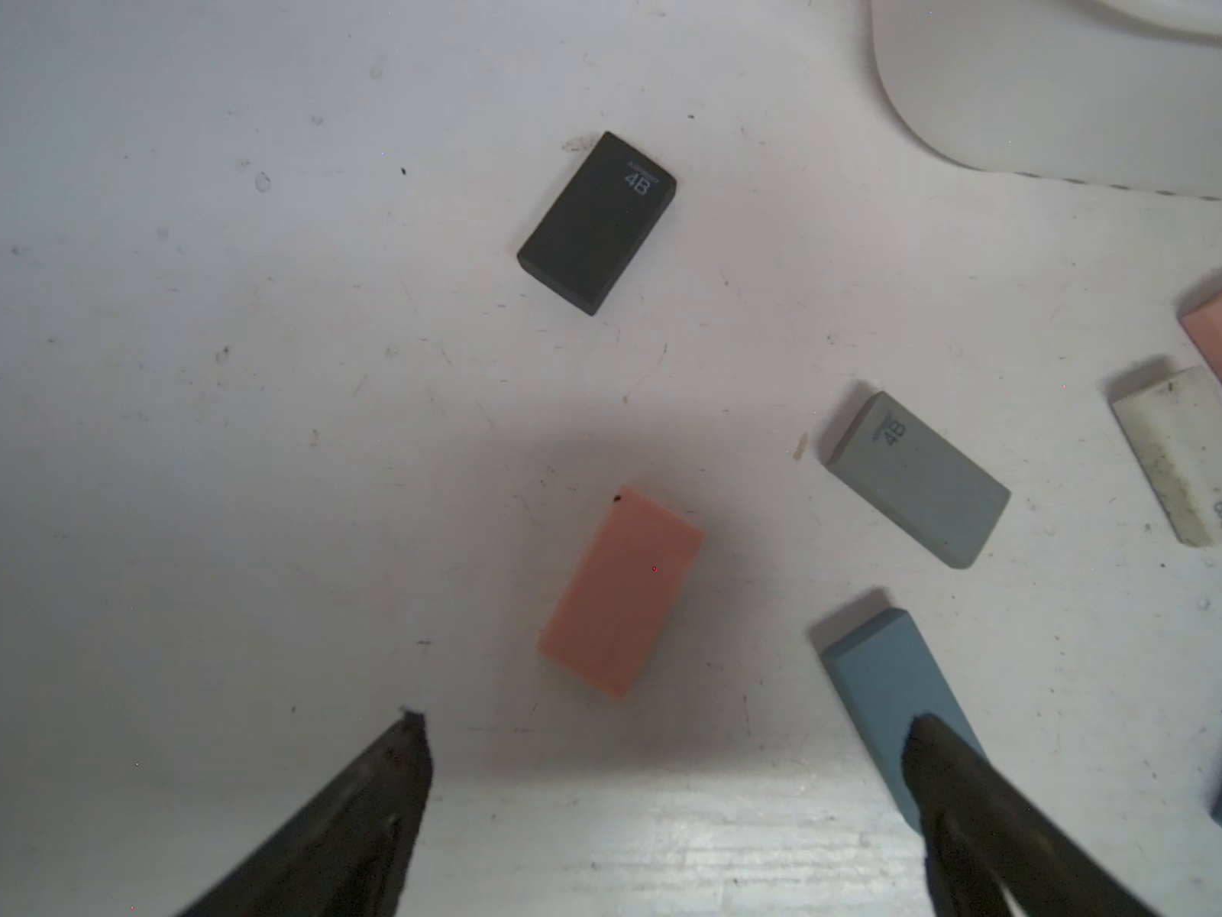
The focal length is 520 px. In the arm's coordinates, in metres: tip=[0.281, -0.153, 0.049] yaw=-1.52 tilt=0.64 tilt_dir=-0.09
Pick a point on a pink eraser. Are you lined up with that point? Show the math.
Pink eraser: at (620, 591)
Where the gripper would land if it went straight down: (643, 680)
Gap right in the picture ≈ -0.006 m
Gap up in the picture ≈ 0.022 m
Picture right, in the arm's axes = (cos(yaw), sin(yaw)) = (cos(-1.52), sin(-1.52)) = (0.051, -0.999)
Picture up, in the arm's axes = (-sin(yaw), cos(yaw)) = (0.999, 0.051)
Move = gap right × picture right + gap up × picture up = -0.006 × (0.051, -0.999) + 0.022 × (0.999, 0.051) = (0.022, 0.007) m
Goal = tip + move = (0.281, -0.153) + (0.022, 0.007) = (0.303, -0.146) m
Distance to move = √(0.022² + 0.007²) = 0.023 m
Lined up (within 0.02 m)? 0.023 ≥ 0.02, so no
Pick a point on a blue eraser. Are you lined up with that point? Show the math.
Blue eraser: at (877, 683)
Where the gripper would land if it went straight down: (643, 680)
Gap right in the picture ≈ 0.059 m
Gap up in the picture ≈ 0.000 m
Picture right, in the arm's axes = (cos(yaw), sin(yaw)) = (cos(-1.52), sin(-1.52)) = (0.051, -0.999)
Picture up, in the arm's axes = (-sin(yaw), cos(yaw)) = (0.999, 0.051)
Move = gap right × picture right + gap up × picture up = 0.059 × (0.051, -0.999) + 0.000 × (0.999, 0.051) = (0.003, -0.059) m
Goal = tip + move = (0.281, -0.153) + (0.003, -0.059) = (0.284, -0.212) m
Distance to move = √(0.003² + (-0.059)²) = 0.059 m
Lined up (within 0.02 m)? 0.059 ≥ 0.02, so no
